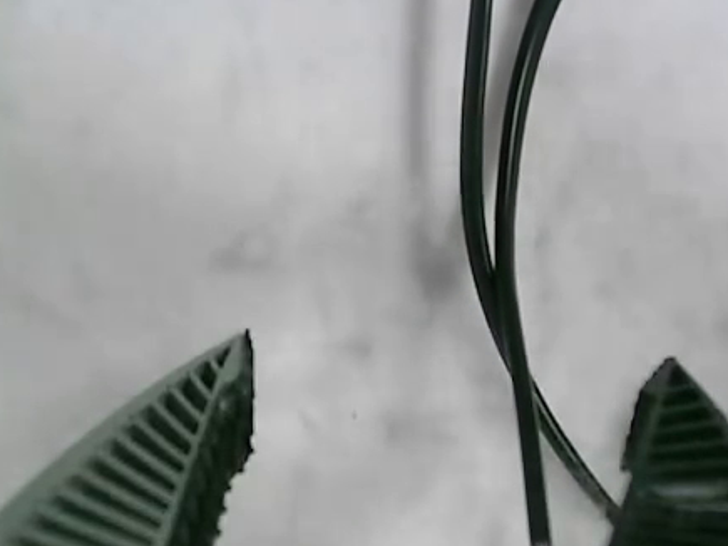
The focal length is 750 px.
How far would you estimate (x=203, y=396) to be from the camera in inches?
4.23

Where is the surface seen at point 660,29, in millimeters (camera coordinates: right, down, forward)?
(59, -49, 155)

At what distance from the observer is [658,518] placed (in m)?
0.092

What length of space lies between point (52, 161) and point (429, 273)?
8.0 cm

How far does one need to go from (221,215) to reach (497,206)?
56mm

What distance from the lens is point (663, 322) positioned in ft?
0.523

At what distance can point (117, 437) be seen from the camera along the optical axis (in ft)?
0.312

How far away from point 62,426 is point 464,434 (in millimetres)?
82

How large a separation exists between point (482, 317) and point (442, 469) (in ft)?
0.105

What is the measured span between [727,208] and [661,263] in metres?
0.017

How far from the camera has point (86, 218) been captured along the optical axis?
0.150m

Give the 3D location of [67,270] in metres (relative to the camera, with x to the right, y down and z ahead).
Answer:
(-0.060, 0.000, 0.150)

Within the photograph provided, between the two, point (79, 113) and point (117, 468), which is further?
point (79, 113)

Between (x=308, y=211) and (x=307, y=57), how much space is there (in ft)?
0.103

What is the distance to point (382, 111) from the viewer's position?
15.3cm

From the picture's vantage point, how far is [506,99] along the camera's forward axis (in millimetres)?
154

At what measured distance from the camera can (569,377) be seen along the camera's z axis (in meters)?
0.159

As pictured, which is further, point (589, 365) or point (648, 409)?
point (589, 365)

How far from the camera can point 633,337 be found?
0.159 metres

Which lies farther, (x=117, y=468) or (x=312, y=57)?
(x=312, y=57)

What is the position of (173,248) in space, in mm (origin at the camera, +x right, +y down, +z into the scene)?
(-39, -5, 151)
